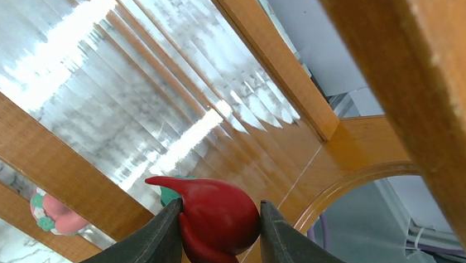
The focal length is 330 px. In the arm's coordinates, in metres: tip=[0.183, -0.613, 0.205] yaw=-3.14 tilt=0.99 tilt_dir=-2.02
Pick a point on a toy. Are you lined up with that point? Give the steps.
Toy: at (56, 218)
Spot straight below the gripper: (222, 207)
Error right in the image ≈ -0.060 m
Error up in the image ≈ -0.016 m
Image right, in the arm's axes = (cos(yaw), sin(yaw)) = (cos(-3.14), sin(-3.14)) = (-1.000, -0.002)
Image up, in the arm's axes = (-sin(yaw), cos(yaw)) = (0.002, -1.000)
Move = error right × image right + error up × image up = -0.060 × (-1.000, -0.002) + (-0.016) × (0.002, -1.000) = (0.060, 0.016) m
Goal = tip + move = (0.183, -0.613) + (0.060, 0.016) = (0.243, -0.597) m
Distance to move = √(0.060² + 0.016²) = 0.062 m
Lined up (within 0.02 m)? 0.062 ≥ 0.02, so no
